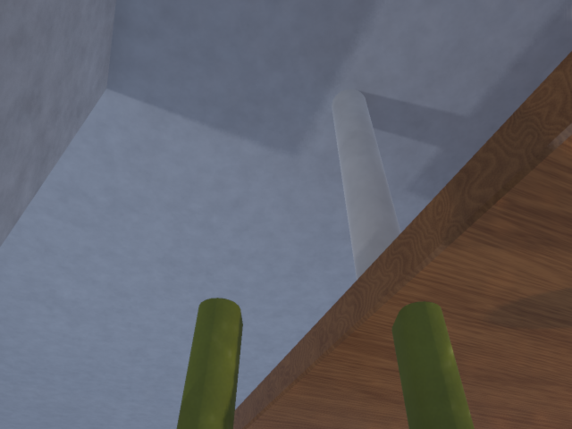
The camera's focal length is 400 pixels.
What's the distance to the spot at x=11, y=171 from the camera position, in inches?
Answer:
23.6
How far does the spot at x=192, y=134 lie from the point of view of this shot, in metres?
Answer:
1.116
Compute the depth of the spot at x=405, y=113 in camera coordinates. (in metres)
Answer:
1.063
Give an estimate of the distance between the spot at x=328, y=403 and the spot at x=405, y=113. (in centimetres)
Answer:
90.3
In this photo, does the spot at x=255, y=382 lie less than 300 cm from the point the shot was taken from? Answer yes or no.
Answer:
Yes
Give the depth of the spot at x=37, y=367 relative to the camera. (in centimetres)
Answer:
221.8
